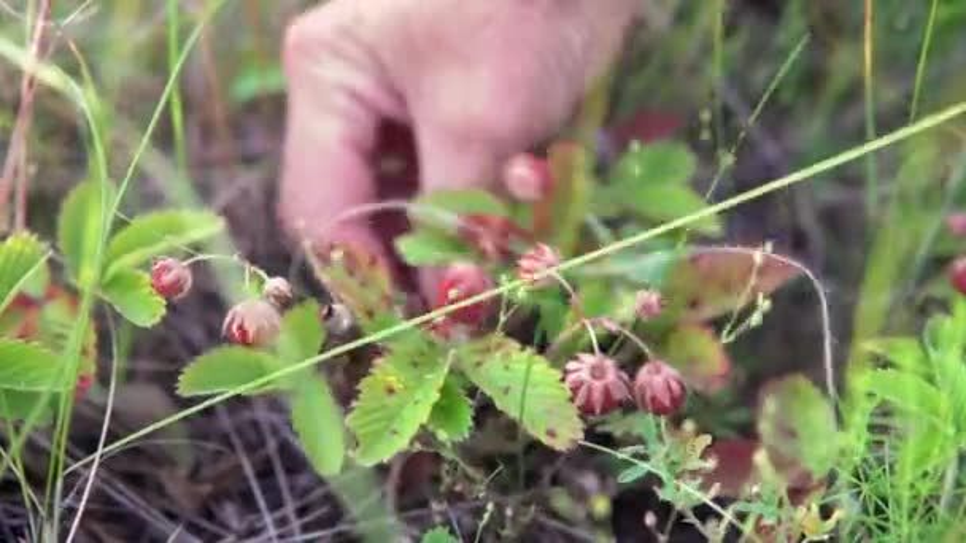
**Question:** What is the real-world size of the green leaf @ (397,397) at its longest (inches)?
**Answer:** 1.2

**Question:** Check the length of the berry cluster @ (618,388). I need it in inches.
**Answer:** 1.0

**Question:** Distance of the green leaf @ (397,397) from the lens (inches)?
**Answer:** 18.9

